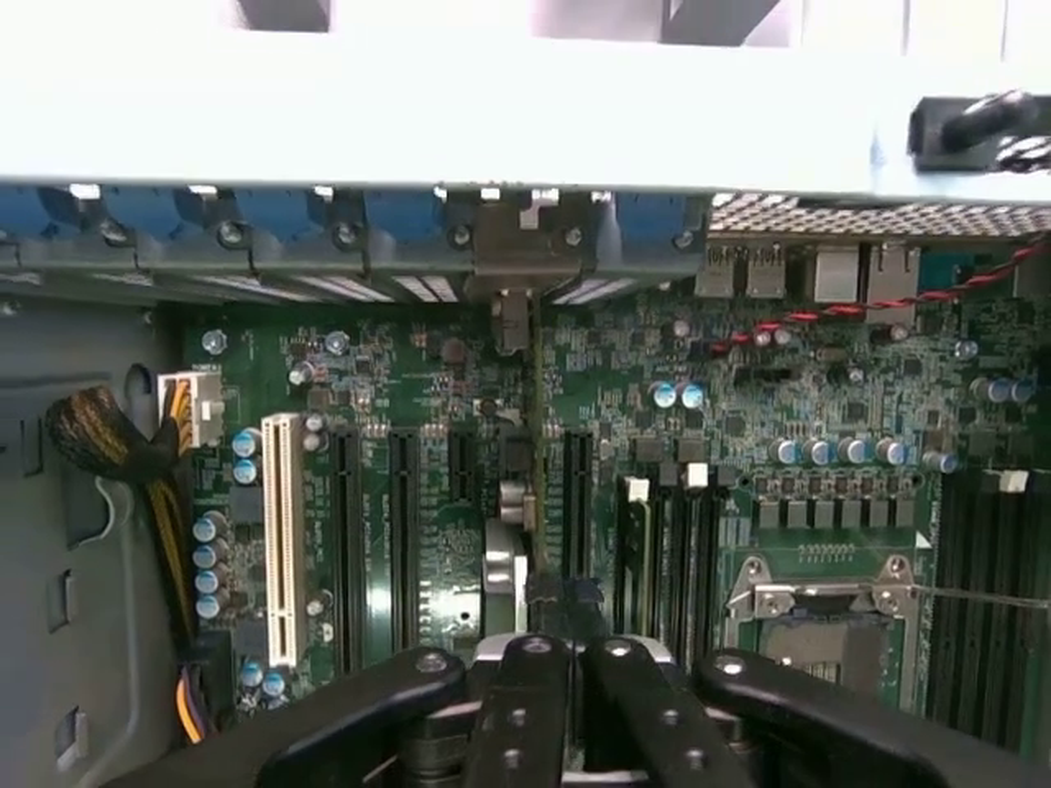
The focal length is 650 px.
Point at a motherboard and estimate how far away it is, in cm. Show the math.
Location: (743, 475)
Edges: (193, 465), (1038, 506)
Size in the image = √((1038 - 193)² + (506 - 465)²) = 846 px
Real size ≈ 31.5 cm
Depth = focal length × real size / size in the image = 650 × 31.5 / 846 = 24.2 cm
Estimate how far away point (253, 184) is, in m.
0.08
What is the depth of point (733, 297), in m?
0.23
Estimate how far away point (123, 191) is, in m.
0.10
